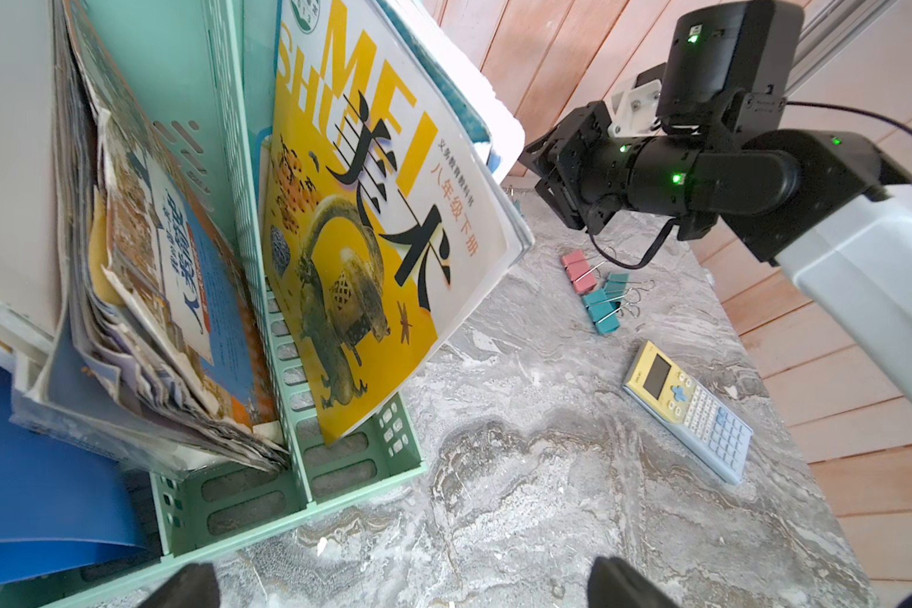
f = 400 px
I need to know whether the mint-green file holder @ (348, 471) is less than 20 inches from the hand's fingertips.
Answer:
Yes.
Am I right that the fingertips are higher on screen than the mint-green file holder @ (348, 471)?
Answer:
No.
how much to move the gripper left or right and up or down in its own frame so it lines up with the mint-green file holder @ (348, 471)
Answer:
Left 1.8 inches / down 6.1 inches.
